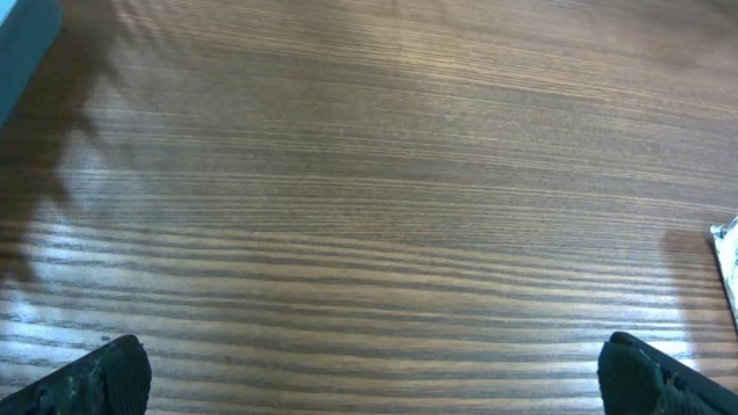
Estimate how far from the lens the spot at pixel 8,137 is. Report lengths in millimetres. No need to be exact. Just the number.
206
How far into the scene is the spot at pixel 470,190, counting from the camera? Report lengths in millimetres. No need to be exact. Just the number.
246
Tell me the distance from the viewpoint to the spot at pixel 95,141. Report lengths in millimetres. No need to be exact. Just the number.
214
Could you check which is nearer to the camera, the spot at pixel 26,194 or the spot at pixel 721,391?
spot at pixel 721,391
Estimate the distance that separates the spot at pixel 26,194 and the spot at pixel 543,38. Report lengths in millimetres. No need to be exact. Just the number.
338
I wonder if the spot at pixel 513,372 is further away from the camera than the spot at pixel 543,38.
Nope.
